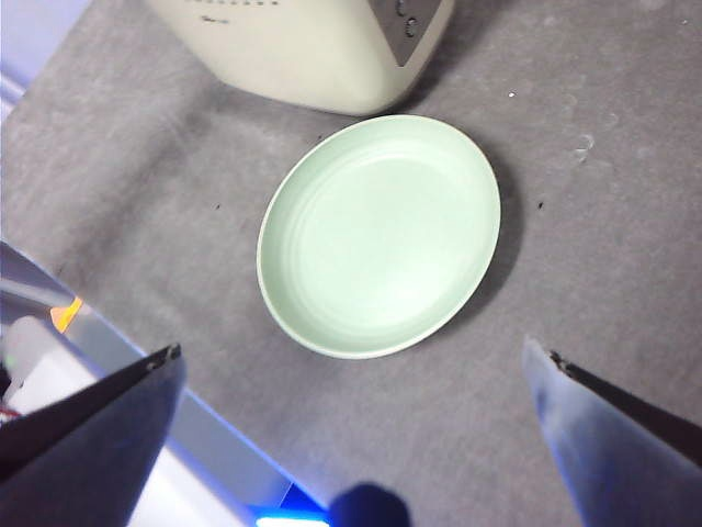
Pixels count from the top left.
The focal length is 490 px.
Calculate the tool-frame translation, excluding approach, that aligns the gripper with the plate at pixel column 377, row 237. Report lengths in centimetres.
You'd move 1.5cm right and 5.1cm down.
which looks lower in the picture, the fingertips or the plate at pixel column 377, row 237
In the picture, the fingertips appear lower than the plate at pixel column 377, row 237.
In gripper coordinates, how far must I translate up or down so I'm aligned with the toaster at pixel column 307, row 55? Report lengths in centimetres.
Move the gripper 8.2cm up.
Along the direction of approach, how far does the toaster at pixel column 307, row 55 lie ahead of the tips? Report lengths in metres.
About 0.285m along the axis.
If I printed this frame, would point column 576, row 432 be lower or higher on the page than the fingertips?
In the frame, point column 576, row 432 appears lower than the fingertips.
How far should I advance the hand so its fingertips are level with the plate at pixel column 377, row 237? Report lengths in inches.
About 10.1in along the axis.
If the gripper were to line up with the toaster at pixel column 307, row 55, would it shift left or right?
Left for the toaster at pixel column 307, row 55.
